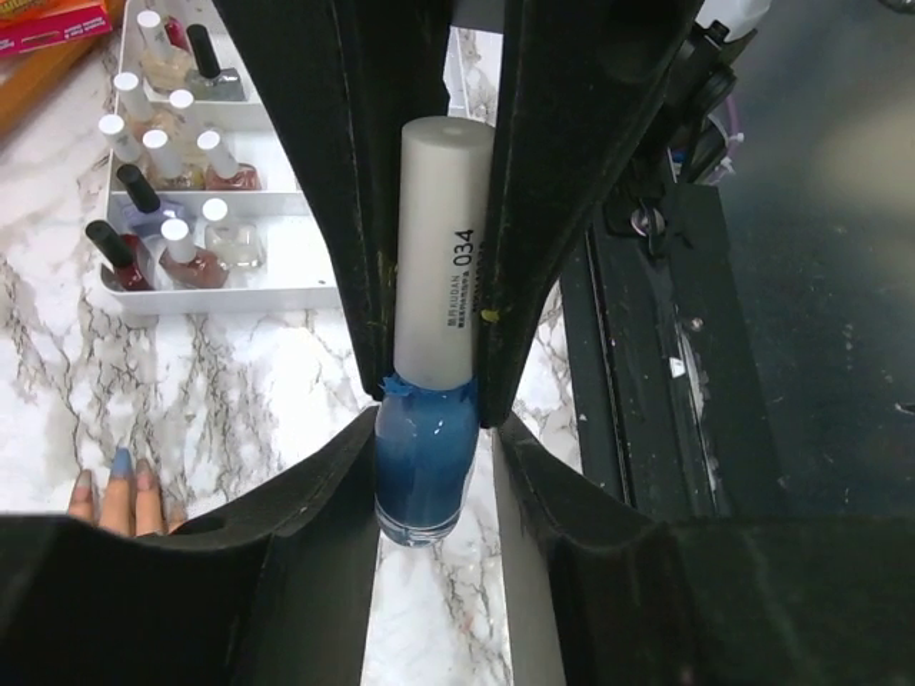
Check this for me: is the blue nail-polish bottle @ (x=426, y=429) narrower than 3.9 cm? yes
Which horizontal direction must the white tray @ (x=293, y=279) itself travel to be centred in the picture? right
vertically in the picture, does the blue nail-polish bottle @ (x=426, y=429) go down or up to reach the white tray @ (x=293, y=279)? up
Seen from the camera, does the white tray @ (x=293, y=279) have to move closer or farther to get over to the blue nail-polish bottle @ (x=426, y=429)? closer
